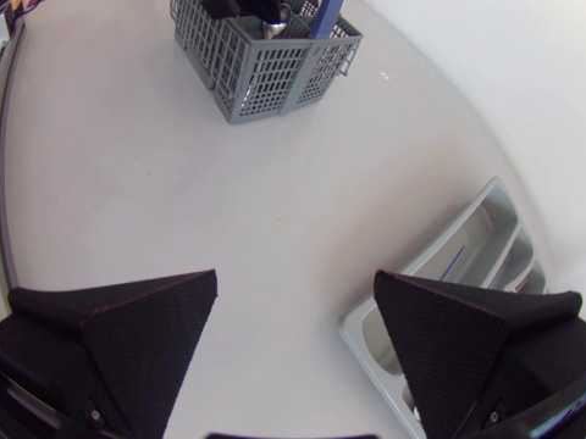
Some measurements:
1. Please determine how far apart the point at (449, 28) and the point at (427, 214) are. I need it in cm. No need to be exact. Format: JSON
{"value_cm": 54}
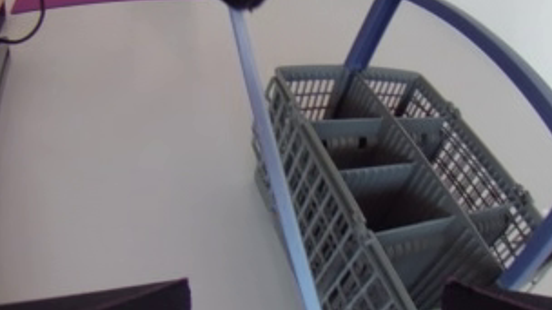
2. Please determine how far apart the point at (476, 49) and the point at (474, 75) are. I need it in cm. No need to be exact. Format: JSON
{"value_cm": 16}
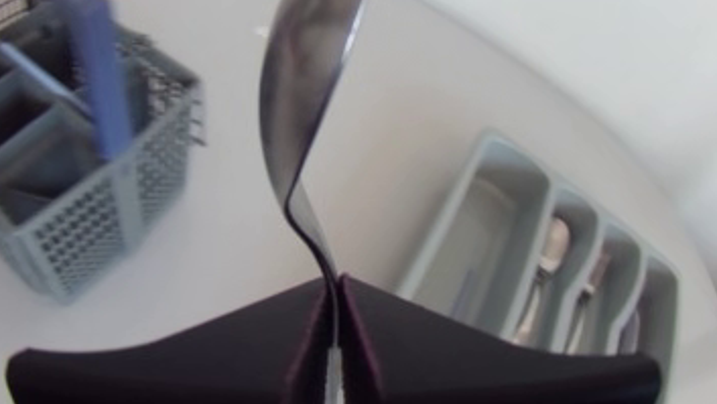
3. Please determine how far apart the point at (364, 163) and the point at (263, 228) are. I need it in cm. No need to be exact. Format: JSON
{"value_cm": 12}
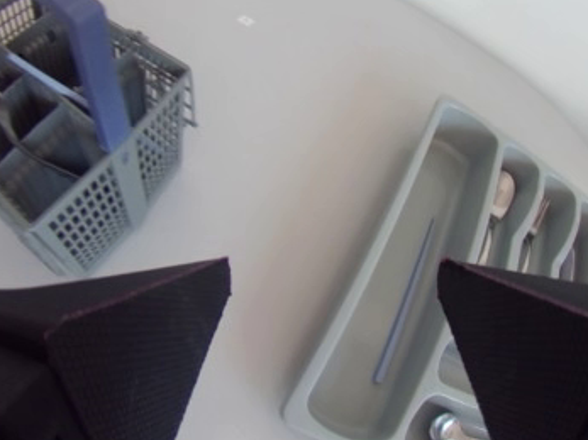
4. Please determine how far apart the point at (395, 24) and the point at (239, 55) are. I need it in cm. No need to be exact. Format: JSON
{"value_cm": 27}
